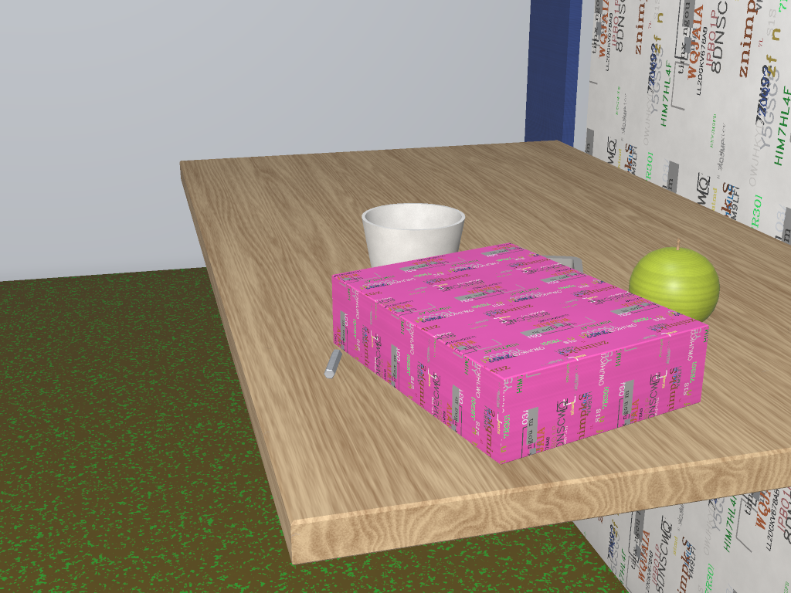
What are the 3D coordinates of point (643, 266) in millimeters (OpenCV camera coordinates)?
(205, -25, 816)

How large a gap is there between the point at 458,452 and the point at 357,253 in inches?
17.11

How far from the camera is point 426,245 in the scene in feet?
2.751

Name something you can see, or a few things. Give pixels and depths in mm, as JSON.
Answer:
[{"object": "box", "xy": [517, 347], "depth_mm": 645}]

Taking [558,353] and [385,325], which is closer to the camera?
[558,353]

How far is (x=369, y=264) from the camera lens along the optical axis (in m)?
1.001

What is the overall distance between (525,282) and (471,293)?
5.1 centimetres

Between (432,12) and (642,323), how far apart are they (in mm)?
2642

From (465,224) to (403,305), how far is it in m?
0.439

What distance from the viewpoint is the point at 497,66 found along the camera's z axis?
3267 millimetres

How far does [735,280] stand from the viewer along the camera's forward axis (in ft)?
3.126

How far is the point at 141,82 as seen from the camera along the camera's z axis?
3029mm

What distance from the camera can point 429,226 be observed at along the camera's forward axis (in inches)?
35.97

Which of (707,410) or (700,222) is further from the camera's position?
(700,222)

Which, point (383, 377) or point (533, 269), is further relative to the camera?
point (533, 269)

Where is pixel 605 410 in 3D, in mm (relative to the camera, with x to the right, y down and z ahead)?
(139, 75, 653)

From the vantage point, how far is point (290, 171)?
140.0cm

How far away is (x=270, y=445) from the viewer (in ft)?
2.108
